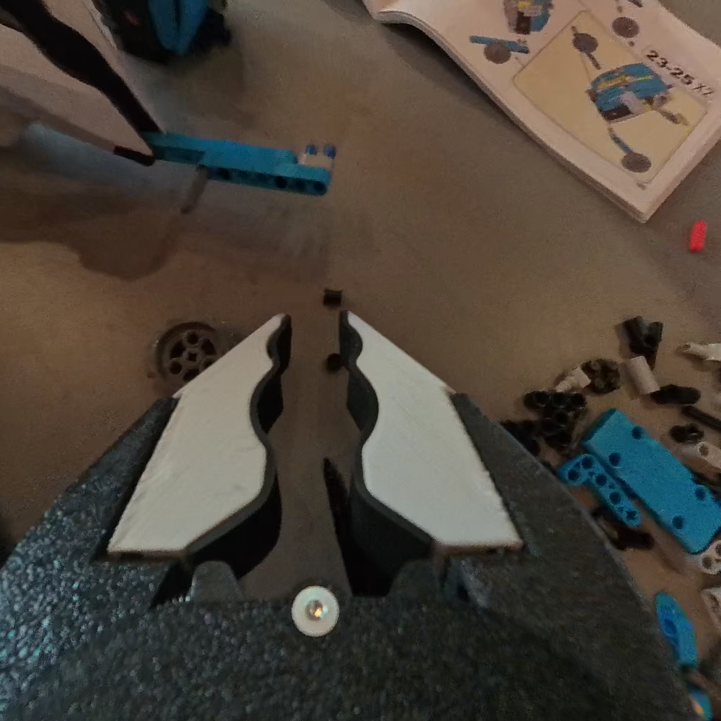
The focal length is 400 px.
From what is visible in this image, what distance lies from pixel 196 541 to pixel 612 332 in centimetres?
20.2

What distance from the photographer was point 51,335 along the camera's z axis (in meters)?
0.160

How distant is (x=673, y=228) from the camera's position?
218 mm

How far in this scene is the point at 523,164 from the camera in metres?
0.217

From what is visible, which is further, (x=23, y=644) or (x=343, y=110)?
(x=343, y=110)

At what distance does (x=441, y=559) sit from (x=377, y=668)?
21 mm

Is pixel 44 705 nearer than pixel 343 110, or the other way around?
pixel 44 705

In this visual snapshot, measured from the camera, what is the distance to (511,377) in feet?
0.611

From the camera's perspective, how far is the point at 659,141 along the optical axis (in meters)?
0.228

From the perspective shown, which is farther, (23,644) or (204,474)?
(204,474)

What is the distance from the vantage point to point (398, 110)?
0.216 meters

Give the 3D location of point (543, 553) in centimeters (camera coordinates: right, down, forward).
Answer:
(2.8, 3.0, 6.6)

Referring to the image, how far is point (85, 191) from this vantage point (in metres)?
0.179

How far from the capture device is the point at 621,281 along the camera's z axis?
0.207m

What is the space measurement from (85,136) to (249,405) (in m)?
0.136

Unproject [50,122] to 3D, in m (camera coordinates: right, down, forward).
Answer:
(-0.115, -0.088, 0.135)

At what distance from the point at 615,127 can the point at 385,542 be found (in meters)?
0.256

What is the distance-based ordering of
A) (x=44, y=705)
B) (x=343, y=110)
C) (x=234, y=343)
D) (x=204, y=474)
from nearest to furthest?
1. (x=44, y=705)
2. (x=204, y=474)
3. (x=234, y=343)
4. (x=343, y=110)

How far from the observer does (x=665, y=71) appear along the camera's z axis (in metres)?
0.242

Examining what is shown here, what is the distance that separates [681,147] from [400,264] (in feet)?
0.555

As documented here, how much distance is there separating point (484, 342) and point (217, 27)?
0.703ft

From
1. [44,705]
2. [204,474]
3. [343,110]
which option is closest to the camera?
[44,705]

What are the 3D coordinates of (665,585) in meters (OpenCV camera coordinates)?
(0.120, 0.089, 0.173)
